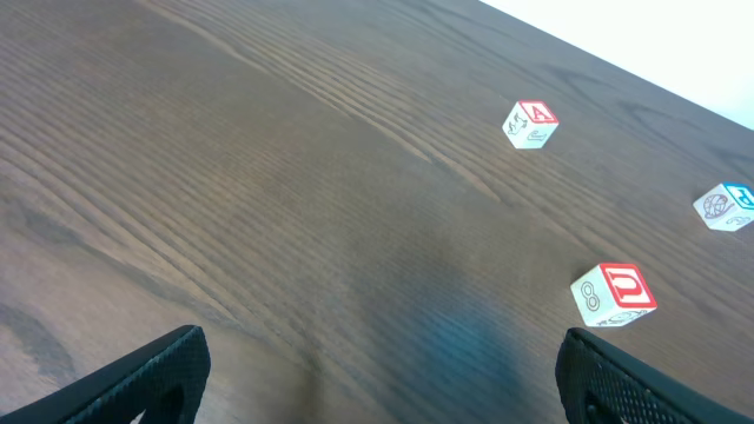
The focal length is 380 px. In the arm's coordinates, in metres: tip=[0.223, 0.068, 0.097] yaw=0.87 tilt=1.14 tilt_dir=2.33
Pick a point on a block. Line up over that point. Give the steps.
Block: at (610, 292)
Where the gripper would land: below the image
Error right in the image ≈ 0.164 m
Error up in the image ≈ 0.073 m
Image right, in the arm's axes = (cos(yaw), sin(yaw)) = (cos(0.87), sin(0.87)) = (0.645, 0.764)
Image up, in the arm's axes = (-sin(yaw), cos(yaw)) = (-0.764, 0.645)
Move = error right × image right + error up × image up = 0.164 × (0.645, 0.764) + 0.073 × (-0.764, 0.645) = (0.050, 0.172) m
Goal = tip + move = (0.223, 0.068) + (0.050, 0.172) = (0.273, 0.240) m
Distance to move = √(0.050² + 0.172²) = 0.179 m
Already lined up (within 0.02 m)? 0.179 ≥ 0.02, so no
